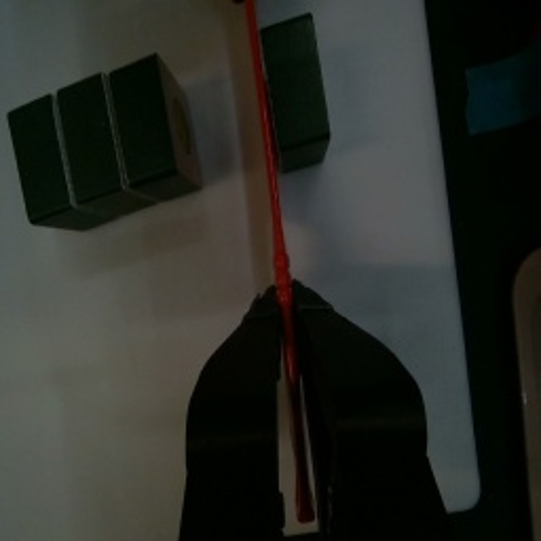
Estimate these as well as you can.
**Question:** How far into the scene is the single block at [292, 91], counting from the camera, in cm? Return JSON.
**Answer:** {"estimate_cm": 12.5}

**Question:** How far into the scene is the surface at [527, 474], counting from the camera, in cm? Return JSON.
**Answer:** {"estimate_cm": 15.4}

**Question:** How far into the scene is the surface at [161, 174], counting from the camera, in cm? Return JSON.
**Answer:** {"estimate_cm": 13.0}

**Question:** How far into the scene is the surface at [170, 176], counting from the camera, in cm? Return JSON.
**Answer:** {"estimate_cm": 13.2}

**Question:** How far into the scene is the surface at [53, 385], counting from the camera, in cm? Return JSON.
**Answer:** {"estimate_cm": 17.9}

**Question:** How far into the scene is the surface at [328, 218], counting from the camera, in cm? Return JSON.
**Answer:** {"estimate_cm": 16.4}

